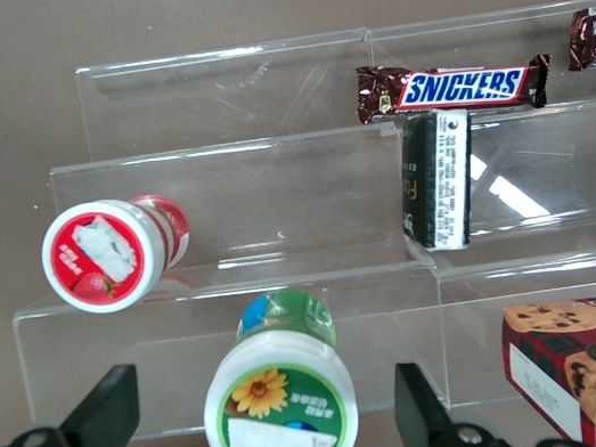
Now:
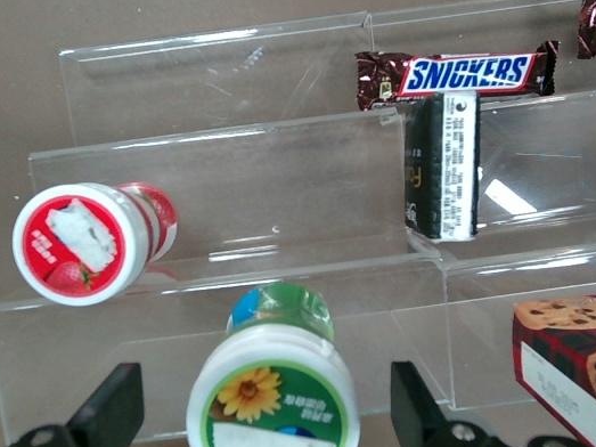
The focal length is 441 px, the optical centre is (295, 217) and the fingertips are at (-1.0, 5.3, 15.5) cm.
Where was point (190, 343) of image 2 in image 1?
[203, 345]
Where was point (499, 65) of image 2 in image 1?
[493, 78]
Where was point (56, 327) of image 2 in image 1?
[81, 332]
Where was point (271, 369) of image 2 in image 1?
[278, 371]
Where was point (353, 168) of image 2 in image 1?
[354, 179]
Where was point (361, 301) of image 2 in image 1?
[362, 306]
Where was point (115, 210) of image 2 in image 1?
[135, 225]
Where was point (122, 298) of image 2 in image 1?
[140, 304]
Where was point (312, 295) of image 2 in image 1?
[316, 302]
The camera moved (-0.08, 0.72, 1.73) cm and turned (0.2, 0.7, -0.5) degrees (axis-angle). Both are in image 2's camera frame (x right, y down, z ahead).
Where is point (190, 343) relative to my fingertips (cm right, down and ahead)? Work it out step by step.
Match in image 1: (203, 345)
Lens distortion: small
Without the rotation = (203, 345) rotated by (-0.2, -0.7, 0.5) degrees = (196, 346)
Shift in x = 196 - 190 = 6 px, too small to triangulate
Depth: about 21.7 cm
Right of the camera = (x - centre x) * depth / focal length = (190 - 295) * 21.7 / 441 = -5.2 cm
Down from the camera = (y - centre y) * depth / focal length = (343 - 217) * 21.7 / 441 = 6.2 cm
From the fingertips = (right, down, depth) - fingertips = (-5.2, 6.2, 21.7) - (-1.0, 5.3, 15.5) = (-4.2, 0.9, 6.2) cm
Is that point where the fingertips would close? no
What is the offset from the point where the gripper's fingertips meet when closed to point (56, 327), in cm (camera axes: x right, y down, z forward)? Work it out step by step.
Match in image 1: (81, 332)
Lens distortion: small
Without the rotation = (81, 332) rotated by (-0.2, -0.7, 0.5) degrees = (73, 332)
Shift in x = 73 - 56 = 17 px
Pixels from centre = 73 - 295 = -222 px
Depth = (focal length * move right - pixels from centre * move ahead) / shift = (441 * (-0.08) - (-222) * 1.73) / 17 = (-35.28 - (-384.06)) / 17 = 348.78 / 17 = 20.5 cm
Right of the camera: about -11.3 cm
Down from the camera: about 5.2 cm
From the fingertips = (right, down, depth) - fingertips = (-11.3, 5.2, 20.5) - (-1.0, 5.3, 15.5) = (-10.3, -0.1, 5.0) cm
Is that point where the fingertips would close? no
